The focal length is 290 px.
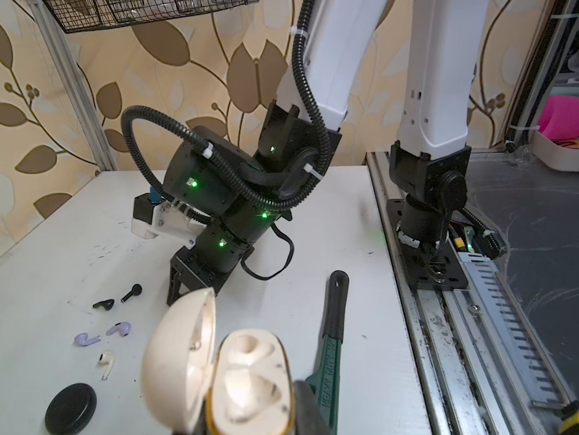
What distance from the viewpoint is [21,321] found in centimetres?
37.5

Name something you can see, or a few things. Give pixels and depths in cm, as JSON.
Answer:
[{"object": "earbuds", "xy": [119, 329], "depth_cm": 36.3}, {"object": "cream charging case", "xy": [250, 379], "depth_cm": 7.3}]

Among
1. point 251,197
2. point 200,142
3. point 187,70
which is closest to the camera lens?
point 200,142

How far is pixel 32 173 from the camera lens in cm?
58.9

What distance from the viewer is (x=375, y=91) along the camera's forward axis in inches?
26.83

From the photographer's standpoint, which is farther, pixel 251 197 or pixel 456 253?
pixel 456 253

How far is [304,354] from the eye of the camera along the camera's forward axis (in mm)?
338

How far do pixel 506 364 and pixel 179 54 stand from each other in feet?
2.508

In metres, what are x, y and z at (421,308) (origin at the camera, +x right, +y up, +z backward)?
(0.161, -0.108, -0.389)

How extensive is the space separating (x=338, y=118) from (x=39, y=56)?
740mm

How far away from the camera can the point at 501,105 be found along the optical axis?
684 millimetres

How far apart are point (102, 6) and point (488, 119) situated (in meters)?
0.841

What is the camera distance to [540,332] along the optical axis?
1.173 ft

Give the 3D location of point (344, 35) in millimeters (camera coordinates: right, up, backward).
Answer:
(45, 146, -269)

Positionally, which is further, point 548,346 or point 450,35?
point 548,346

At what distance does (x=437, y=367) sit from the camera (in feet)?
1.082

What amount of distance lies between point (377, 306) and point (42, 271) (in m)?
0.551

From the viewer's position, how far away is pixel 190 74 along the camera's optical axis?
0.685 meters
